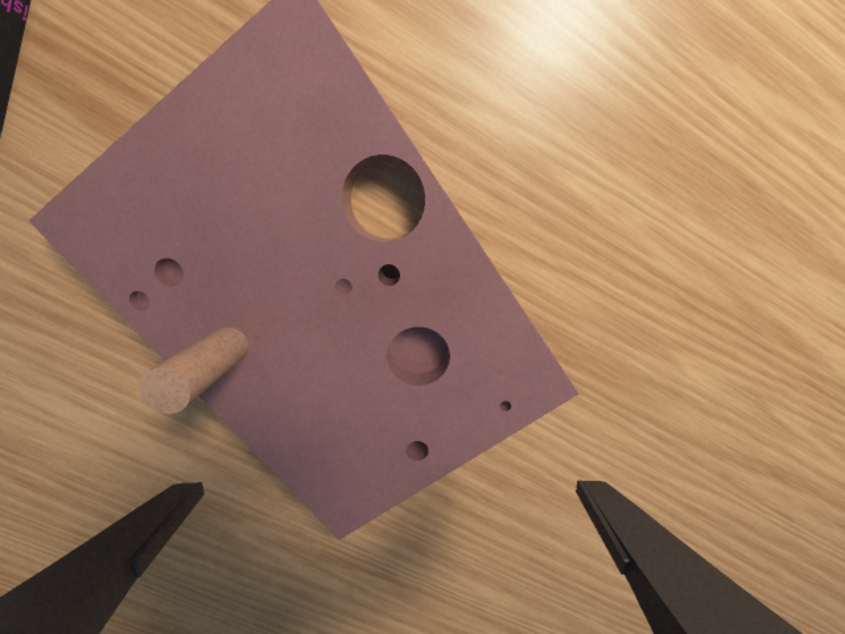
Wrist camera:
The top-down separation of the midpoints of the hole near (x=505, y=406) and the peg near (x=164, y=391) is 14.0 centimetres.
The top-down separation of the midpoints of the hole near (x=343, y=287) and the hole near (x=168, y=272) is 8.0 centimetres.
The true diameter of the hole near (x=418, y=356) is 3.1 centimetres.
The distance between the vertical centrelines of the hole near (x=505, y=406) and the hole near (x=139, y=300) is 18.3 centimetres.
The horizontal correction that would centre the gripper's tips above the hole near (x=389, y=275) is 4.9 centimetres.
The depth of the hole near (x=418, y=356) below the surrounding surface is 1.5 centimetres.
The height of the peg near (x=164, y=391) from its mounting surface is 4.9 centimetres.
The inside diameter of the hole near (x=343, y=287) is 0.8 centimetres.
